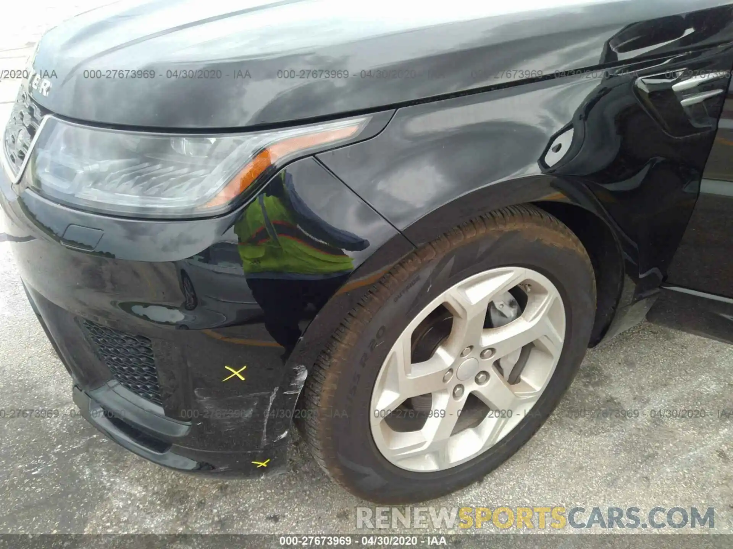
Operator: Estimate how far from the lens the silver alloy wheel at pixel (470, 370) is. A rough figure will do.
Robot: ~69 inches
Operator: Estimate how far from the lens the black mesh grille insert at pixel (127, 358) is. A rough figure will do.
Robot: ~64 inches
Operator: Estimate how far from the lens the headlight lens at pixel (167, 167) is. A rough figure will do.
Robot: ~57 inches
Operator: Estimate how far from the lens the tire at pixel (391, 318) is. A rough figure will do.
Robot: ~61 inches
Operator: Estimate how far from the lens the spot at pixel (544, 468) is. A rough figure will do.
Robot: ~80 inches
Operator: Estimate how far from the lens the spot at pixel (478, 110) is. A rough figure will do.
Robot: ~59 inches
